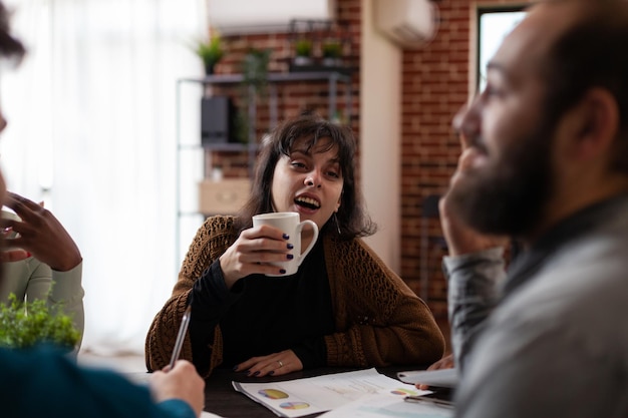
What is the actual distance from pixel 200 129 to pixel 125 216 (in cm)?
78

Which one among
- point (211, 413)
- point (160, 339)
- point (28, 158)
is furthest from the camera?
point (28, 158)

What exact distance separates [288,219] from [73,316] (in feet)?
1.51

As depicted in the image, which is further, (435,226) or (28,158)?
(435,226)

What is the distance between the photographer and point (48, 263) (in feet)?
4.87

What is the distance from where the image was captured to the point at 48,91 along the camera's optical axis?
522 cm

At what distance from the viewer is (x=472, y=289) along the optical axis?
1030 mm

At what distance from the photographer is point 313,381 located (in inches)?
59.9

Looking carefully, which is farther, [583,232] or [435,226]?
[435,226]

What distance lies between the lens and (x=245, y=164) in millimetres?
5324

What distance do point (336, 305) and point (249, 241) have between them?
0.47 metres

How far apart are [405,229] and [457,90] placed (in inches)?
48.3

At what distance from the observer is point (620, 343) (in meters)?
0.68

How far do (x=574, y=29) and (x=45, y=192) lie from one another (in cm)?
500

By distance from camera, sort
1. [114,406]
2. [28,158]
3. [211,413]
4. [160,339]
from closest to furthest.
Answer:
[114,406], [211,413], [160,339], [28,158]

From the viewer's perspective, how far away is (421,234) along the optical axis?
21.2 ft

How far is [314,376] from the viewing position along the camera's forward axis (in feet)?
5.18

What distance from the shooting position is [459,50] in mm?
6402

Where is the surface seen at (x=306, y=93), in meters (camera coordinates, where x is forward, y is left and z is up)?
(5.23, 0.05, 0.78)

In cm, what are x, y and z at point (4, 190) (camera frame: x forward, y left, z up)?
(95, 38, 2)

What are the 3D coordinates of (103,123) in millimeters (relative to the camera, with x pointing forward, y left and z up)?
(5250, 1426, 578)

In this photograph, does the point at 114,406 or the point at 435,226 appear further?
the point at 435,226

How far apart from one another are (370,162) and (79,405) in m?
4.85
